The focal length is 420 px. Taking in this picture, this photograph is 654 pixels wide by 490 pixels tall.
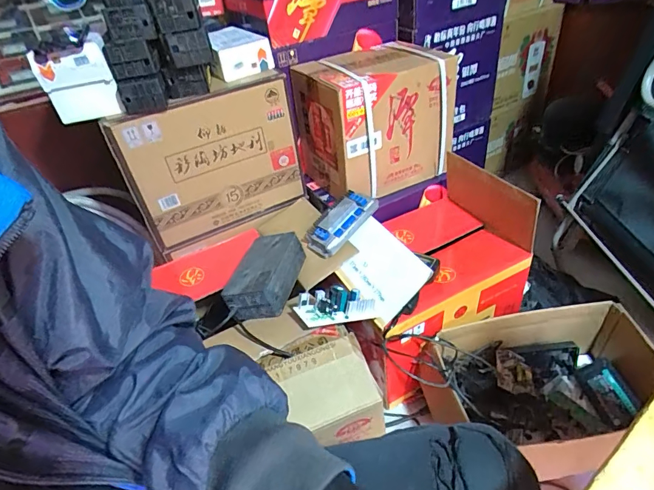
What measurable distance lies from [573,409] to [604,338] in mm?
184

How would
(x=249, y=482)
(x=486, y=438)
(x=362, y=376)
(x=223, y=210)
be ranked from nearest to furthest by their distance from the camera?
(x=249, y=482) → (x=486, y=438) → (x=362, y=376) → (x=223, y=210)

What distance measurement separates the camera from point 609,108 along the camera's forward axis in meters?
0.99

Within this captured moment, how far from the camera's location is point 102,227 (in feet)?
1.05

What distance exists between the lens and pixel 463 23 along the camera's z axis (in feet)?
3.61

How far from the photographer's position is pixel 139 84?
75.7cm

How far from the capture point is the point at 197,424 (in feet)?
0.86

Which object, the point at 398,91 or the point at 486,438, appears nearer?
the point at 486,438

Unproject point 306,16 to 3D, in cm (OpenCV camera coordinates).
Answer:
(-4.4, -50.0, 91.1)

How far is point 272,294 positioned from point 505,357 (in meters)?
0.50

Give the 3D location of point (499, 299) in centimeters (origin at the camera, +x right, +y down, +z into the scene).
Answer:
(37.9, 12.1, 89.9)

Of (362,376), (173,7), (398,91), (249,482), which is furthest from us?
(398,91)

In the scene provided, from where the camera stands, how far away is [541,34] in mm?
1299

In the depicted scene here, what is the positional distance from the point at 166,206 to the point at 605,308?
3.098 ft

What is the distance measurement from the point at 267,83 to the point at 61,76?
36.8 centimetres

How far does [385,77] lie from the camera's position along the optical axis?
0.83 metres

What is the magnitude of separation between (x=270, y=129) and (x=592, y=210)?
0.78 metres

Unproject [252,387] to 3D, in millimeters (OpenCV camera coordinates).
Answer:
(-52, 100, 294)

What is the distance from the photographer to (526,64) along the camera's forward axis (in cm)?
137.7

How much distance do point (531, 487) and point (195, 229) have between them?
830 mm

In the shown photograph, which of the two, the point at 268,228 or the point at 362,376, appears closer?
the point at 362,376

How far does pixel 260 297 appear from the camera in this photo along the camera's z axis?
0.77m
